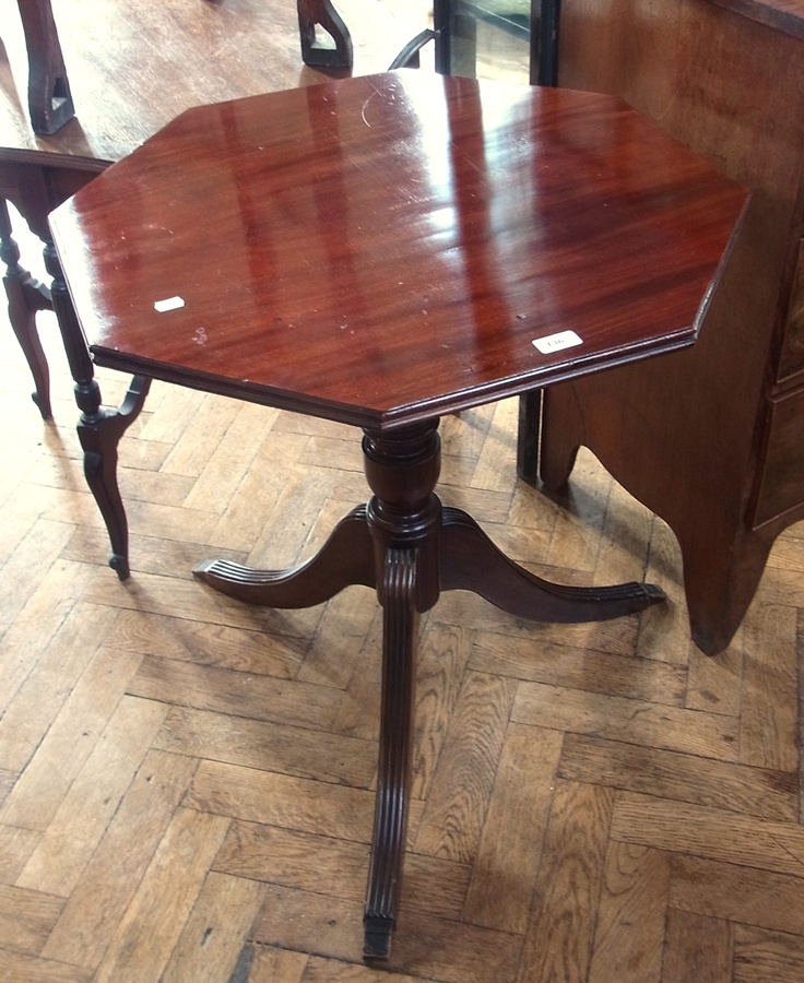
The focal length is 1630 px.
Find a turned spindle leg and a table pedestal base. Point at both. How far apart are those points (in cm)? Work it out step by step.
Turned spindle leg: pixel (97, 419), depth ≈ 208.7 cm
Table pedestal base: pixel (404, 591), depth ≈ 183.3 cm
Offset in the image plane ≈ 44.3 cm
Depth offset = 208.7 - 183.3 = 25.4 cm
Total distance = sqrt(offset in the image plane^2 + depth offset^2) = sqrt(44.3^2 + 25.4^2) = 51.1 cm
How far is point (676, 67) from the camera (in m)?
1.79
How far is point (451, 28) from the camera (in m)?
2.29
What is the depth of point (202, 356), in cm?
149.4
